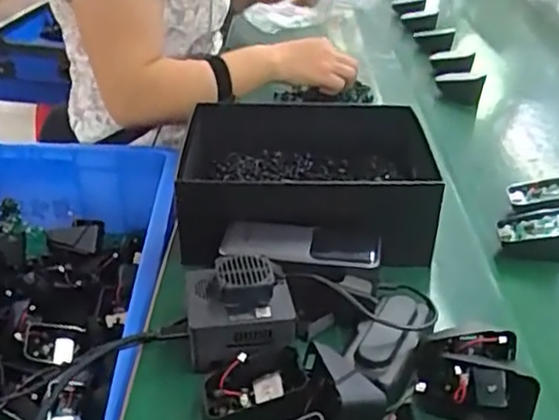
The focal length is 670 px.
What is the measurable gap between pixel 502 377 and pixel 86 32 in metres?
0.653

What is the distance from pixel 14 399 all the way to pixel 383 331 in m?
0.369

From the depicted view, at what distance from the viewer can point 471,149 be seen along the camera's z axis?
929 millimetres

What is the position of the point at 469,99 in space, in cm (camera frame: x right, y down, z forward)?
(28.8, -16.5, 102.7)

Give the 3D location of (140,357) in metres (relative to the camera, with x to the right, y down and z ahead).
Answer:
(-0.106, 0.112, 0.501)

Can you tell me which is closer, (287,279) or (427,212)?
(287,279)

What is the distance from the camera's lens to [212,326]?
46.8 centimetres

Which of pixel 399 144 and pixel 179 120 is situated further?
pixel 179 120

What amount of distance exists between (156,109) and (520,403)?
0.581 m

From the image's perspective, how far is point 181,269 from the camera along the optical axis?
23.32 inches

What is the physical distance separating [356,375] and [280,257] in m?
0.135

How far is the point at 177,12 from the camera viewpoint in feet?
3.038

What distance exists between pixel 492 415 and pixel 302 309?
169mm

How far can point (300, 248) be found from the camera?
1.771 ft

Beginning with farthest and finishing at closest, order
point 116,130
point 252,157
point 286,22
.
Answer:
point 286,22
point 116,130
point 252,157

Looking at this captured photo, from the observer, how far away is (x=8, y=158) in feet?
2.991

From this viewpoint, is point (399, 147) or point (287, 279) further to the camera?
point (399, 147)

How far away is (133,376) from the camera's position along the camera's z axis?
1.643 feet

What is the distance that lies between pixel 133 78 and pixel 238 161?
0.702 feet

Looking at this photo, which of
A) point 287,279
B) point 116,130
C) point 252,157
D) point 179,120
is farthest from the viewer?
point 116,130

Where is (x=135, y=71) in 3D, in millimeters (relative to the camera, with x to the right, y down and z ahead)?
(-176, -168, 833)

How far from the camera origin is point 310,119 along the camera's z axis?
2.380 ft

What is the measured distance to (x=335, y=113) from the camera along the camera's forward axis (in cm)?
72.4
